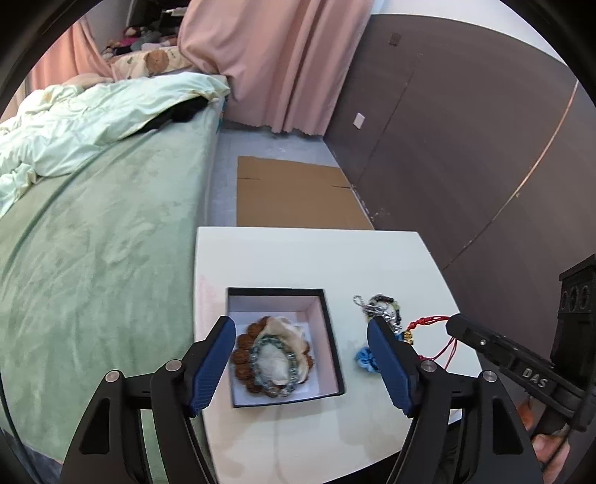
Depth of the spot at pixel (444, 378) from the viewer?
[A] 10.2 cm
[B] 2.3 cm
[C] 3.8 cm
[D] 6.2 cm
D
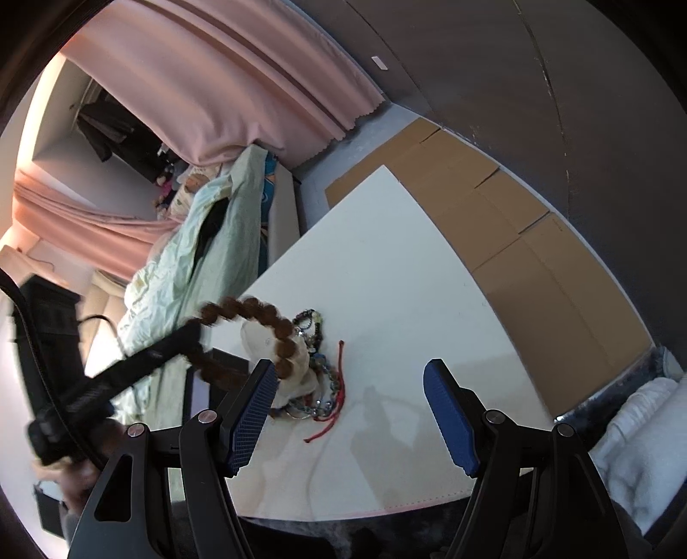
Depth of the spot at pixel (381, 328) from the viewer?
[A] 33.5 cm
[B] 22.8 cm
B
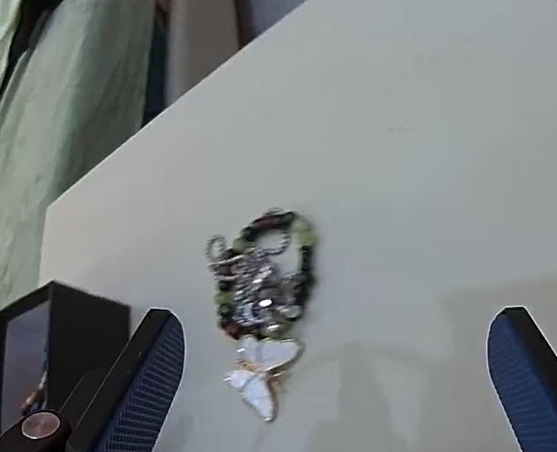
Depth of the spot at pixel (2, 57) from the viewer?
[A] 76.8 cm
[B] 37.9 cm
A
